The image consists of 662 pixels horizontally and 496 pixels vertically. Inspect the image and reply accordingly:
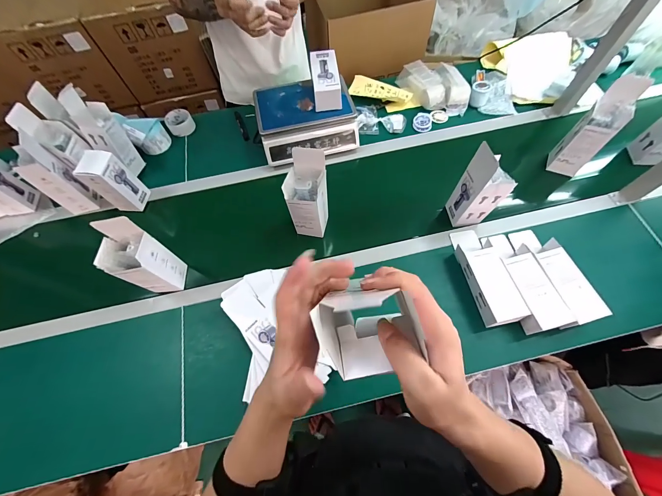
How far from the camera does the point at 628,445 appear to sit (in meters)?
1.226

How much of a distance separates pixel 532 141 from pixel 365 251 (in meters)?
0.807

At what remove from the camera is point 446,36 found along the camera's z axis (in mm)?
1716

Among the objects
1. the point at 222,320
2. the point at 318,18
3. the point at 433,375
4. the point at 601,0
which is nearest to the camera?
the point at 433,375

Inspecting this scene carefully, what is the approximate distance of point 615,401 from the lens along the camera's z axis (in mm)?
1246

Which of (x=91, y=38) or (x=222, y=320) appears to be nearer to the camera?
(x=222, y=320)

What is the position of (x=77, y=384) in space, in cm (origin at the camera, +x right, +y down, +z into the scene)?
(-74.7, 40.4, 85.4)

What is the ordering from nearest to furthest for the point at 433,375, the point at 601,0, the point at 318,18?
the point at 433,375
the point at 318,18
the point at 601,0

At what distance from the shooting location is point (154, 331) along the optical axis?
92.6 centimetres

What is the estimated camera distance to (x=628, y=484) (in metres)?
0.791

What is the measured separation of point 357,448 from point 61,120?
1025mm

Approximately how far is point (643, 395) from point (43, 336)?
172.9cm

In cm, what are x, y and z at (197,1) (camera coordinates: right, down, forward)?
(-34.9, -64.9, 76.0)

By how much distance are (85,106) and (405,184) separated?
89.4cm

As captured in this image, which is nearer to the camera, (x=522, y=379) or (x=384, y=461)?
(x=384, y=461)

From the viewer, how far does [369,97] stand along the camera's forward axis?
102.1 cm

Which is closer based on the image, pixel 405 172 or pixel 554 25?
pixel 405 172

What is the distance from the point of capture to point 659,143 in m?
0.788

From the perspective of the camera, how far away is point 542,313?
1.958 ft

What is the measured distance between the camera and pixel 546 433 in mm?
836

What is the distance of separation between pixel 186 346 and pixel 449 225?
2.385 feet

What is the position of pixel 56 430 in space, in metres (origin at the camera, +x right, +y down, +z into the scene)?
(-0.777, 0.519, 0.820)

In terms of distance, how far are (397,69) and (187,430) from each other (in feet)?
4.307
